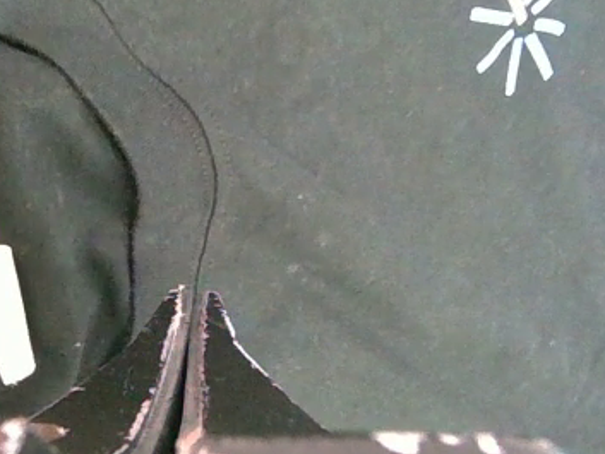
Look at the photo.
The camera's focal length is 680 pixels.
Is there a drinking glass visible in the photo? No, there is no drinking glass visible in the photo.
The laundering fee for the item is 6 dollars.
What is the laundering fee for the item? The laundering fee is 6 dollars.
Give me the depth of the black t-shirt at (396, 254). 9.5 inches
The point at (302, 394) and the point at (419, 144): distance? 3.7 inches
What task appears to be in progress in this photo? The gripper appears to be handling a piece of dark fabric, possibly to fold or move it.
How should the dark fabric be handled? Pinch gently and lift slowly.
